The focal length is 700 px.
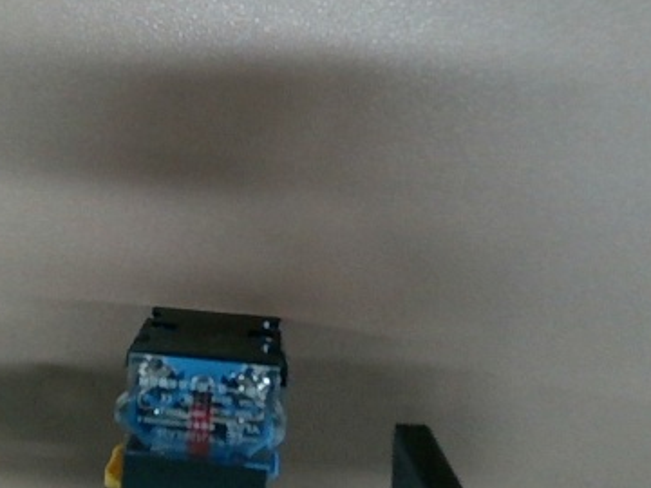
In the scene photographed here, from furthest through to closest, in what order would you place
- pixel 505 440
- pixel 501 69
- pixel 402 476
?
1. pixel 505 440
2. pixel 501 69
3. pixel 402 476

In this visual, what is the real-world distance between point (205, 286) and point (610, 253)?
10.0cm

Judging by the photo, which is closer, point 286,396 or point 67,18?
point 67,18

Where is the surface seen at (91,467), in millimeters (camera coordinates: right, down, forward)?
(-63, 60, 185)

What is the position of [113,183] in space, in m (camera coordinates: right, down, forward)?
(-0.052, -0.015, 0.165)

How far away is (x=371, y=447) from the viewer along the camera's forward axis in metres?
0.190

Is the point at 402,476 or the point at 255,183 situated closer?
the point at 402,476

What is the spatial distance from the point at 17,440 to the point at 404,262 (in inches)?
4.40

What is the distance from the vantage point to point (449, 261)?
17.7 cm

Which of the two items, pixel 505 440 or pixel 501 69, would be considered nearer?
pixel 501 69

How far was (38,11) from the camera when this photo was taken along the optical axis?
0.153 meters

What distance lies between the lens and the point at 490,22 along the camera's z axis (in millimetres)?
163

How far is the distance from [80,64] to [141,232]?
4.3 centimetres

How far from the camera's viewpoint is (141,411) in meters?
0.148

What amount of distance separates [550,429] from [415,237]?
0.063 m

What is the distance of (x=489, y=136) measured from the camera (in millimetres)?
170

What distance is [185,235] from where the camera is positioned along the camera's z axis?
0.559ft

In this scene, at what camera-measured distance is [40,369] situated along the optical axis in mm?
177

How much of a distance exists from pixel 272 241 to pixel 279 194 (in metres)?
0.012

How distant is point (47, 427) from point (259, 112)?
10.0cm

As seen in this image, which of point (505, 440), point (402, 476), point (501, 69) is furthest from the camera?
point (505, 440)

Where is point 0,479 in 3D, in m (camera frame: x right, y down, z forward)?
(-0.088, 0.064, 0.184)

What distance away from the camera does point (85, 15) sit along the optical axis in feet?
0.505
